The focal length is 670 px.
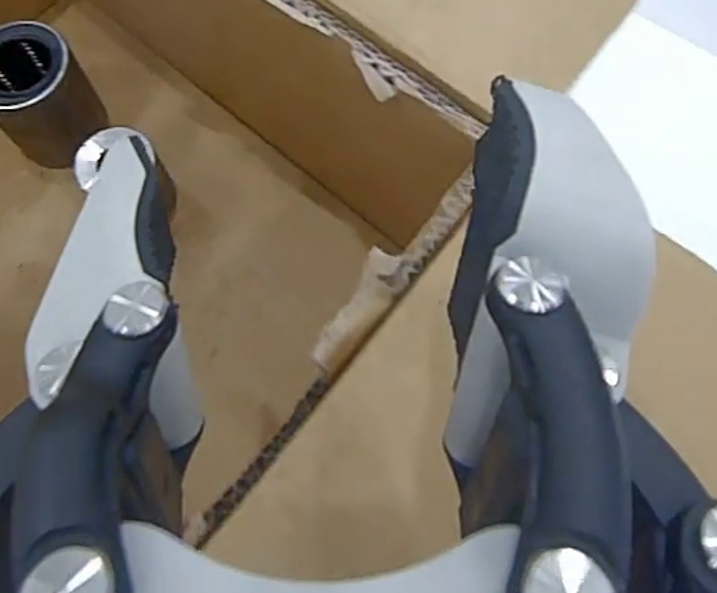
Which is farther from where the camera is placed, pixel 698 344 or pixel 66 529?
pixel 698 344

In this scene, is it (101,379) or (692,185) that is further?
(692,185)

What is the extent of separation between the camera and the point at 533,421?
0.257 ft

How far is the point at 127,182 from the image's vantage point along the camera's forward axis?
10.6cm

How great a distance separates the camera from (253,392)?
33.9cm

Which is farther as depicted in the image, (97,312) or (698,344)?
(698,344)

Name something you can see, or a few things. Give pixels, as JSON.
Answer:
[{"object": "dark cylinder", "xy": [24, 87]}]

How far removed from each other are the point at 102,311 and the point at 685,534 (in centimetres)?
7.7

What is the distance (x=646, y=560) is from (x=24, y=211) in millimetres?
357

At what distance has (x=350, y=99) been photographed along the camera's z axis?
252mm

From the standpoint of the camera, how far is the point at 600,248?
94mm

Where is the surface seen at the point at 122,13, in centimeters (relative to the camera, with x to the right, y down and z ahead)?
(-14.0, -16.2, 35.9)

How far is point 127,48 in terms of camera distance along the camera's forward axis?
1.249ft

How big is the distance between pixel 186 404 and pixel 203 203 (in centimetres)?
27.6

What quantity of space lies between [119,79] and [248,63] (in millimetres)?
125

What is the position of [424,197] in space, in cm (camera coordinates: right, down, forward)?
(2.6, -4.2, 28.3)

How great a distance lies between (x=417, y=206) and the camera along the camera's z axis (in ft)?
0.961

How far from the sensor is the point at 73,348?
0.302ft
